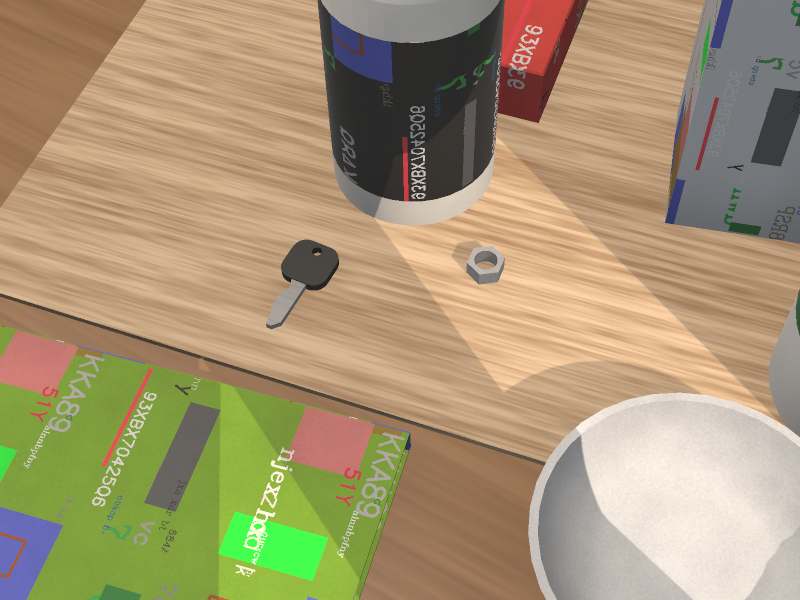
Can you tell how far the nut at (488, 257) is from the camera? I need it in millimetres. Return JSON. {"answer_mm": 472}
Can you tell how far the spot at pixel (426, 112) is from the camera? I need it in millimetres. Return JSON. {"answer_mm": 432}
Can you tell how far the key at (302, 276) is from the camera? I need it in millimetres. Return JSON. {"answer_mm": 467}
